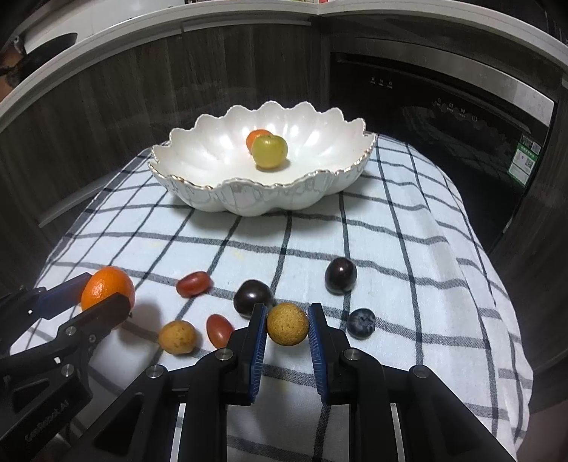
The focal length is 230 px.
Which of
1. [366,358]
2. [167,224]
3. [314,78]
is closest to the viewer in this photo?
[366,358]

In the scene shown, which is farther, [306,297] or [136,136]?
[136,136]

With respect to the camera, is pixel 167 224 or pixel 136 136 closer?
pixel 167 224

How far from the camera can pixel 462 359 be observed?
0.362 ft

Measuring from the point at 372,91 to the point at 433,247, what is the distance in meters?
0.470

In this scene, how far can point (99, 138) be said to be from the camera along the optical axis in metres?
0.420

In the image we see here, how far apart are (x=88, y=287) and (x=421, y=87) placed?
0.589 meters

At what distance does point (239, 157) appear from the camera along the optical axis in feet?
1.140

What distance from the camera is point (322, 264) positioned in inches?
7.80

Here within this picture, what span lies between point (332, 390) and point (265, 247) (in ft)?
0.536

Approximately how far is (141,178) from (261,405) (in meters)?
0.374

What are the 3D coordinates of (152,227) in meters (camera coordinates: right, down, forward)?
(-0.156, -0.006, 0.245)

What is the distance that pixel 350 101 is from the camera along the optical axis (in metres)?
0.565

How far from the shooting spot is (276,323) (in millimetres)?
106

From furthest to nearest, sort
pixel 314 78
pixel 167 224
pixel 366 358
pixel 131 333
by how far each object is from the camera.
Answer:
pixel 314 78
pixel 167 224
pixel 131 333
pixel 366 358

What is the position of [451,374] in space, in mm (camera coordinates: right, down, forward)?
(118, 98, 107)

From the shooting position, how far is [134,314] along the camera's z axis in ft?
0.530

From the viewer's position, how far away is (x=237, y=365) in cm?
7.3

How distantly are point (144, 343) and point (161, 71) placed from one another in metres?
0.577

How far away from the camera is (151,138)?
50.6cm

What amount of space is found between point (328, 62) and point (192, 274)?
0.691 m

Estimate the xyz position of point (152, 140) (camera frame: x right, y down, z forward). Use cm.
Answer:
(-34.7, -24.3, 51.2)

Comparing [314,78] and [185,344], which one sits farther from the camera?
[314,78]
